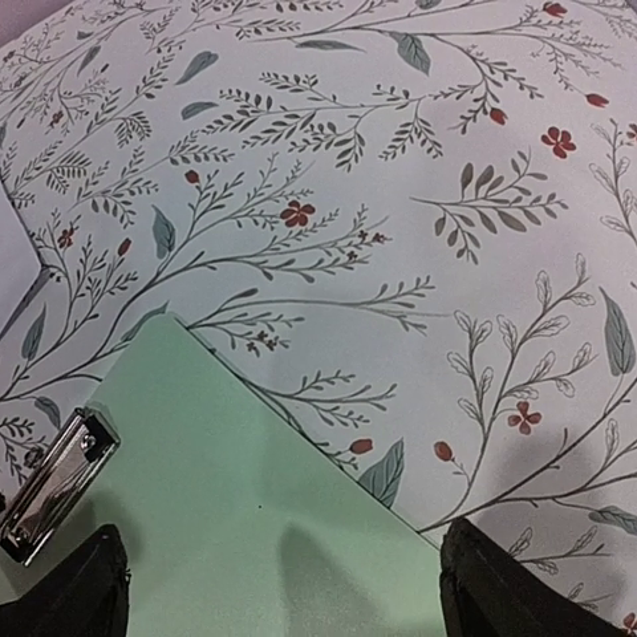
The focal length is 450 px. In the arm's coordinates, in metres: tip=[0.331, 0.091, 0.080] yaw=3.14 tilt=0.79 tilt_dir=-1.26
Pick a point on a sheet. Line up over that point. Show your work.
Sheet: at (418, 211)
Going straight down, the gripper lands at: (339, 511)
Offset right in the picture: about 0.041 m
Offset up in the picture: about 0.117 m
Picture right, in the arm's axes = (cos(yaw), sin(yaw)) = (cos(3.14), sin(3.14)) = (-1.000, 0.002)
Picture up, in the arm's axes = (-sin(yaw), cos(yaw)) = (-0.002, -1.000)
Move = offset right * picture right + offset up * picture up = 0.041 * (-1.000, 0.002) + 0.117 * (-0.002, -1.000) = (-0.041, -0.117) m
Target = tip + move = (0.331, 0.091) + (-0.041, -0.117) = (0.290, -0.026) m
Distance to move = sqrt((-0.041)^2 + (-0.117)^2) = 0.124 m
Lined up before the move (within 0.02 m)? 0.124 >= 0.02, so no
